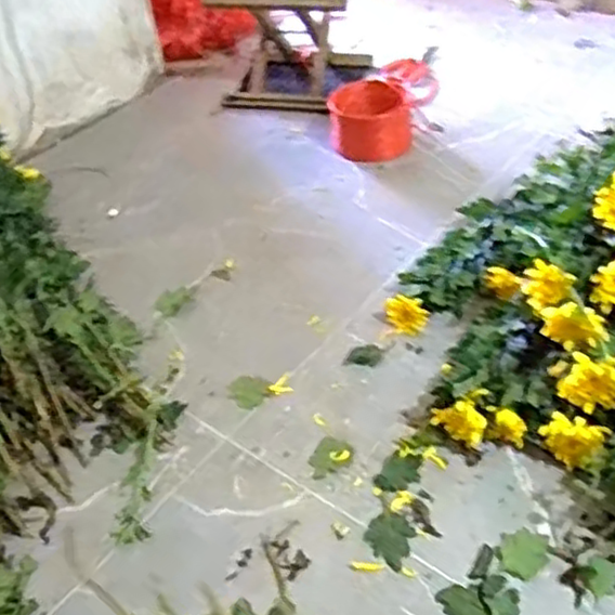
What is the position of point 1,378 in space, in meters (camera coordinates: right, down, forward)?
(-0.411, 0.095, 1.022)

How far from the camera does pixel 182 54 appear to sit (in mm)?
1903

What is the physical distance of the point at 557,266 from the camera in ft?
3.00

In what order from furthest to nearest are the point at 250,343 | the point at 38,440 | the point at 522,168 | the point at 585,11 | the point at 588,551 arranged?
the point at 585,11
the point at 522,168
the point at 250,343
the point at 38,440
the point at 588,551

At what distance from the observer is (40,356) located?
1064 millimetres

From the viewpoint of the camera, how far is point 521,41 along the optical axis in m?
1.73

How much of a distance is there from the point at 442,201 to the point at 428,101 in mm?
302

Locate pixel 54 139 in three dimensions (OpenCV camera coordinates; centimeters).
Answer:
(-54.5, -36.3, 163.8)

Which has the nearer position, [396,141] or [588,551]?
[588,551]

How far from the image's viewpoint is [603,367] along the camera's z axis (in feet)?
2.78

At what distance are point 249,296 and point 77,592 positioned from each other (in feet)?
1.68

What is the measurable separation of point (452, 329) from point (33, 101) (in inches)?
38.52

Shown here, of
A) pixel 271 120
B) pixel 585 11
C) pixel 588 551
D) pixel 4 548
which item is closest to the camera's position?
pixel 588 551

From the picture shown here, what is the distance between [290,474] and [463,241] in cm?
46.6

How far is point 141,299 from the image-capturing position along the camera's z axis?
3.928 ft

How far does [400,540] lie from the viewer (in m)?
0.85

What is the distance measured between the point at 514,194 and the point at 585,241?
0.30 meters

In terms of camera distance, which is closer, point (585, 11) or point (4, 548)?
point (4, 548)

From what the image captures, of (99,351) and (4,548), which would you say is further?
(99,351)

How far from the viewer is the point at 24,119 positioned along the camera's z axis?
1536mm

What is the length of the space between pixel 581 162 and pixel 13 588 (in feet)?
3.40

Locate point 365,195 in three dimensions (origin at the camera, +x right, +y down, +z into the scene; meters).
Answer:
(0.106, -0.206, 1.379)

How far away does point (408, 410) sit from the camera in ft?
3.23
